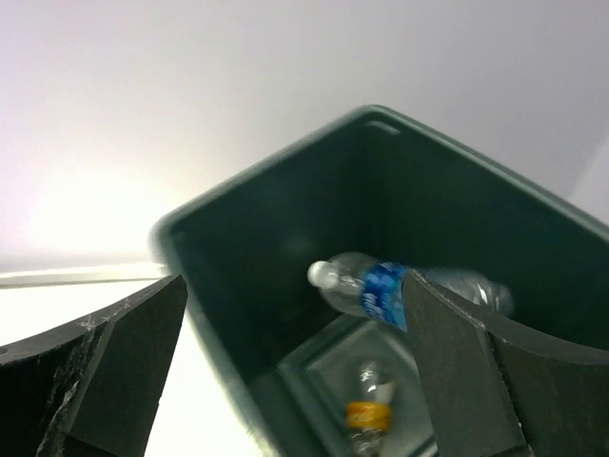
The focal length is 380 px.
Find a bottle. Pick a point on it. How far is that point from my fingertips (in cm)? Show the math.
Where the fingertips would meet: at (293, 280), depth ≈ 14.9 cm
Bottle: at (371, 386), depth ≈ 53.8 cm
Forward = object depth − fingertip depth = 53.8 − 14.9 = 38.9 cm
Right of the fingertips ≈ 9.9 cm
Down from the fingertips ≈ 20.3 cm
Straight-line distance = √(forward² + right² + down²) = √(38.9² + 9.9² + 20.3²) = 45.0 cm
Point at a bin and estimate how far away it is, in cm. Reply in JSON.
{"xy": [377, 185], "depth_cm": 45.7}
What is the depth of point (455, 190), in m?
0.363
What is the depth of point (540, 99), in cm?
46.9
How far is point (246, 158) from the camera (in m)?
0.552
